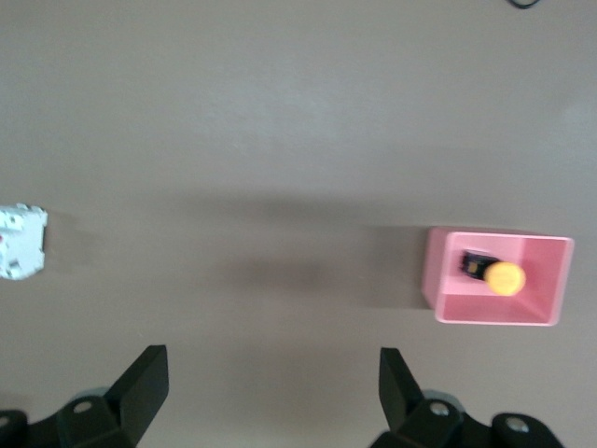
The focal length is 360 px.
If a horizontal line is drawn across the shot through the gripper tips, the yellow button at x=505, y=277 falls above it.
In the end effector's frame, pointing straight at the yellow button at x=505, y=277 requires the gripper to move down.
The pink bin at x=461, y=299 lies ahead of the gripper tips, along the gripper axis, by 30.2 cm.
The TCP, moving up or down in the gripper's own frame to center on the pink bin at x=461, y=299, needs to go 7.3 cm down.
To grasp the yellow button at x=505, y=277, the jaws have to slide right.
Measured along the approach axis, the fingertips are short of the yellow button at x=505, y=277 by 23.2 cm.
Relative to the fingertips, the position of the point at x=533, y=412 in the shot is lower.
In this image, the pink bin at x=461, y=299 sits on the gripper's right.
